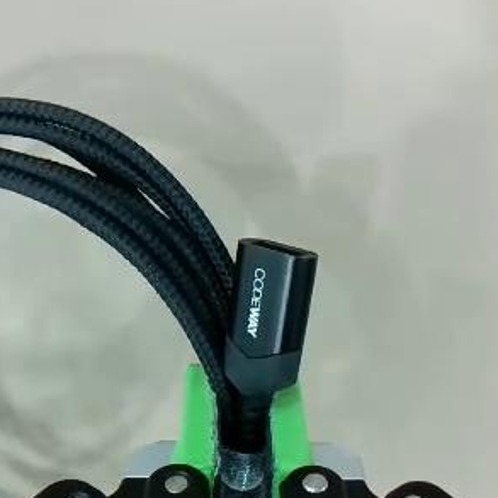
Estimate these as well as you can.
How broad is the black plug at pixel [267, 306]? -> About 1.6 centimeters
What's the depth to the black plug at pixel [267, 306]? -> About 13.1 centimeters
